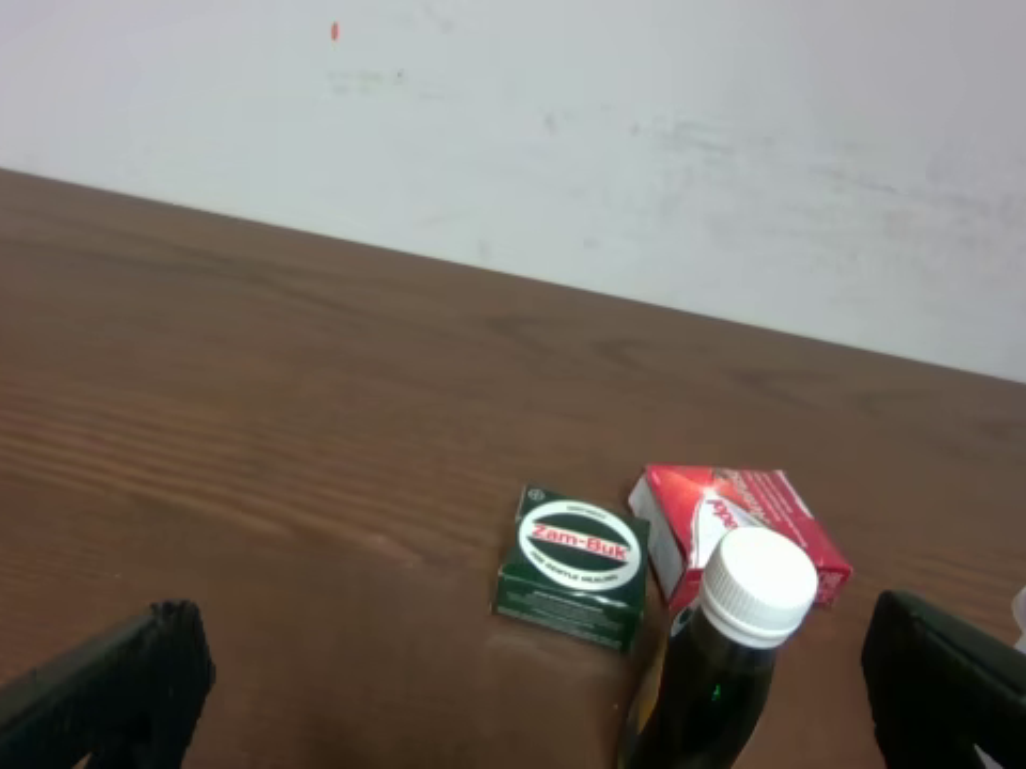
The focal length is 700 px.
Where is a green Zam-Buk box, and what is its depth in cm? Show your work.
Position in the image: (573, 567)
Edge pixels: (512, 548), (645, 589)
Size in the image = √((645 - 512)² + (589 - 548)²) = 139 px
Physical size ≈ 5.9 cm
Distance from the camera = focal length · physical size / size in the image = 700 · 5.9 / 139 = 29.7 cm
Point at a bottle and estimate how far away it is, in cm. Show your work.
Position in the image: (693, 714)
Edge pixels: (670, 636), (767, 684)
Size in the image = √((767 - 670)² + (684 - 636)²) = 108 px
Physical size ≈ 3.0 cm
Distance from the camera = focal length · physical size / size in the image = 700 · 3.0 / 108 = 19.4 cm
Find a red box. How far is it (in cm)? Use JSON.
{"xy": [697, 500], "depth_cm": 33.5}
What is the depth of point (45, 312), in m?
0.433
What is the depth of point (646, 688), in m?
0.234
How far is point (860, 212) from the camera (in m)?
0.551
